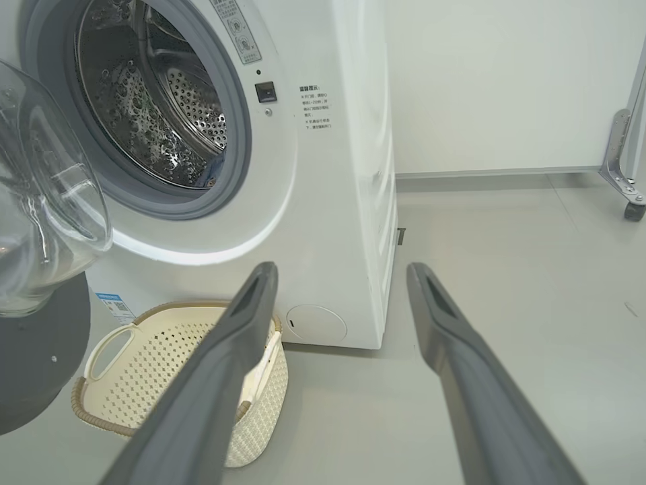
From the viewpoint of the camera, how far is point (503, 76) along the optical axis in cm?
82.5

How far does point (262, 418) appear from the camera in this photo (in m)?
0.44

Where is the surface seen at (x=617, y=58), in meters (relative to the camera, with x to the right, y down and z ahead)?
(0.682, -0.427, 0.753)

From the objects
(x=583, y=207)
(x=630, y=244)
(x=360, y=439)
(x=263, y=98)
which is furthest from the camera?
(x=583, y=207)

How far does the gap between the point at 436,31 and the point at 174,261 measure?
31.10 inches

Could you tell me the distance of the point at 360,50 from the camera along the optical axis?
15.76 inches

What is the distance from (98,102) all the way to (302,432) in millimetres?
598

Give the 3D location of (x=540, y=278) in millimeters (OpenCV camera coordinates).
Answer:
(446, 74, 661)

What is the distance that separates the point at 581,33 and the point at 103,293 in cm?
117.1

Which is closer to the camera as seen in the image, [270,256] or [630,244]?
[270,256]

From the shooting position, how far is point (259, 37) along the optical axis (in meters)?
0.35

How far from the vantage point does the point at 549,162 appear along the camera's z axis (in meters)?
0.89

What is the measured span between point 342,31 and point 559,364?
0.56 m

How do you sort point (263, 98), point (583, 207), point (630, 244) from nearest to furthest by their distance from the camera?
point (263, 98) < point (630, 244) < point (583, 207)

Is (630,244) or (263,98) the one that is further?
(630,244)

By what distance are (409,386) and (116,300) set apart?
1.880 ft

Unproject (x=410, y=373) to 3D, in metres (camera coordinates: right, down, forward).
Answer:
(0.147, 0.220, 0.536)

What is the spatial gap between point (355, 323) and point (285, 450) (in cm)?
21.6

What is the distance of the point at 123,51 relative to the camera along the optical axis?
590mm

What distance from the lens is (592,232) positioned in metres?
0.75

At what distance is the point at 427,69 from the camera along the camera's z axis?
0.86 meters

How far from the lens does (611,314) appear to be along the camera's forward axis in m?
0.56
